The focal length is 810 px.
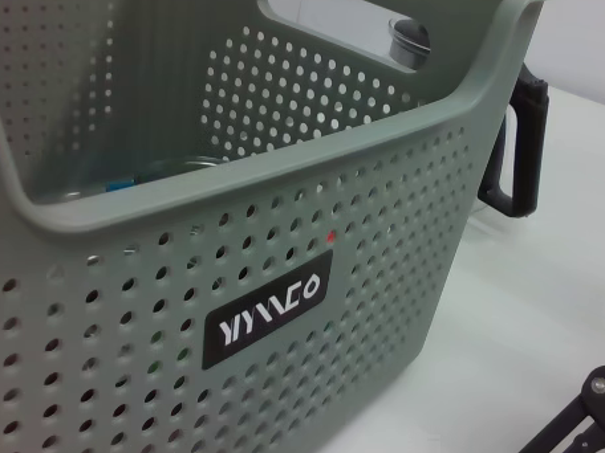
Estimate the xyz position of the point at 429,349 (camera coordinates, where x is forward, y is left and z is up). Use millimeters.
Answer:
(422, -66, -64)

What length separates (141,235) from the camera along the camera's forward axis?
0.19 meters

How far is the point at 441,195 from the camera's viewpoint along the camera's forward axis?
1.059ft

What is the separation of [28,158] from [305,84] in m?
0.16

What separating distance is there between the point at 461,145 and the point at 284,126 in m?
0.17

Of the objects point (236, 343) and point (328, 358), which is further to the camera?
point (328, 358)

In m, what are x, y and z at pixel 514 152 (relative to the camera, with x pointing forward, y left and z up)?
(0.582, -0.152, 0.053)

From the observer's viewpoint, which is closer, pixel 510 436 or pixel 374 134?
pixel 374 134

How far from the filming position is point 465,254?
51.8 cm

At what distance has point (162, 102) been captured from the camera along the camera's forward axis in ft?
1.62

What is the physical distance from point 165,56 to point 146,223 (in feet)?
1.02

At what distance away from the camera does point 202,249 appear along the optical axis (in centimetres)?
21.4

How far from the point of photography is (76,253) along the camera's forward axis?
18.2 centimetres

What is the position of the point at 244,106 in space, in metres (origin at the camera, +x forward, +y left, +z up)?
(0.476, 0.034, 0.071)

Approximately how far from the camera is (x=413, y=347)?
387 mm

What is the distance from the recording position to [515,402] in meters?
0.40

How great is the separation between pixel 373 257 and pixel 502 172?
0.31 metres

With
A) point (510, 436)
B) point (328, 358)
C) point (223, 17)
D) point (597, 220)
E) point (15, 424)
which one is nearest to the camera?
point (15, 424)

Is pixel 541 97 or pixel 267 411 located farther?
pixel 541 97

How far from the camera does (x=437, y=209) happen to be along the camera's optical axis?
0.33 metres

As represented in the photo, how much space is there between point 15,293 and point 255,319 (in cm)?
8.7

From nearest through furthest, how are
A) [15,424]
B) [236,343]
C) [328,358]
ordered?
[15,424] → [236,343] → [328,358]

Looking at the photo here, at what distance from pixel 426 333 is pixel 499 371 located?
0.05m
